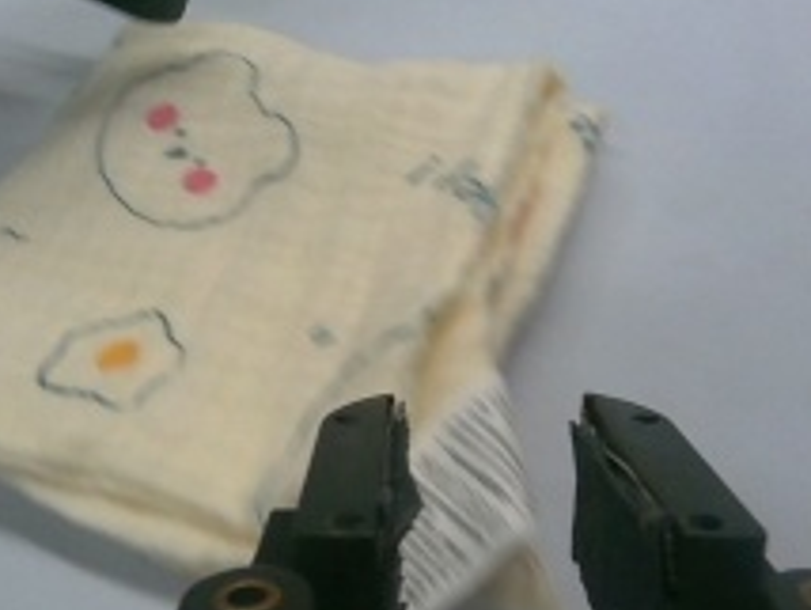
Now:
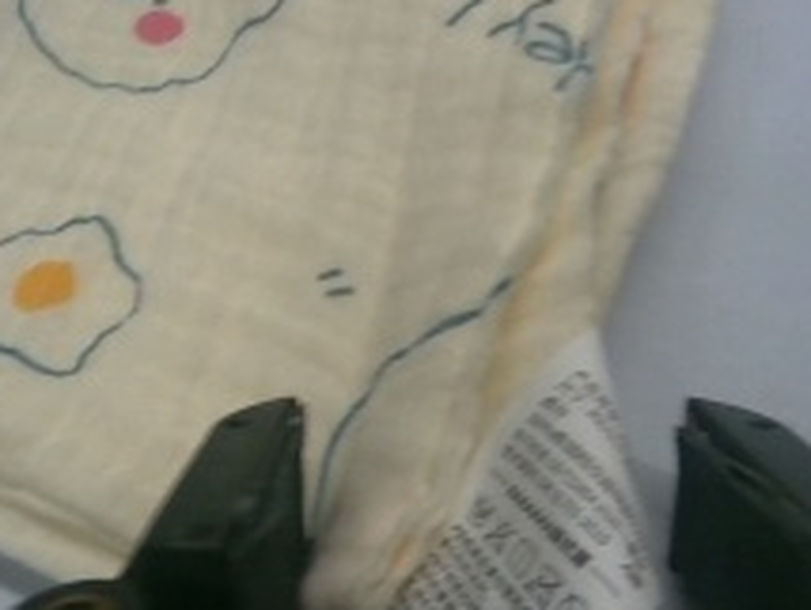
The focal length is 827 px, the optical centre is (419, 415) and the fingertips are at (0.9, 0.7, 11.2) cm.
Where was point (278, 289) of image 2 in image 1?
[278, 349]
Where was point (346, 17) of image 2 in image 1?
[337, 176]
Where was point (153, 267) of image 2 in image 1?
[192, 340]
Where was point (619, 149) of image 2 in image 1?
[510, 263]
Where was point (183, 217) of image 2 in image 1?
[215, 308]
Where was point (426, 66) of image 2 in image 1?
[391, 206]
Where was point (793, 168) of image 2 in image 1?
[638, 282]
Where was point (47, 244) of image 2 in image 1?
[119, 329]
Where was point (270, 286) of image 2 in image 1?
[273, 347]
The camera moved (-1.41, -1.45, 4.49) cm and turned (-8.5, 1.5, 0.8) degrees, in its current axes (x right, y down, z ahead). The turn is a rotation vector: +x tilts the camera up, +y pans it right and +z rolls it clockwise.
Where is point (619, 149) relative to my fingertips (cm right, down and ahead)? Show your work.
Match in image 1: (510, 263)
Lens distortion: small
Without the rotation = (510, 263) rotated by (8.5, -1.5, -0.8) degrees = (488, 131)
Disparity in x = 488 - 619 = -131 px
Pixels from centre = 488 - 419 = 69 px
Depth = (focal length · move right - pixels from centre · move ahead) / disparity = (827 · (-1.41) - 69 · 4.49) / (-131) = (-1166.07 - 309.81) / (-131) = -1475.88 / (-131) = 11.3 cm
Right of the camera = (x - centre x) · depth / focal length = (619 - 419) · 11.3 / 827 = 2.7 cm
Down from the camera = (y - centre y) · depth / focal length = (149 - 415) · 11.3 / 827 = -3.6 cm
Offset = (right, down, depth) - fingertips = (2.7, -3.6, 11.3) - (0.9, 0.7, 11.2) = (1.8, -4.3, 0.1) cm
Between the fingers? no
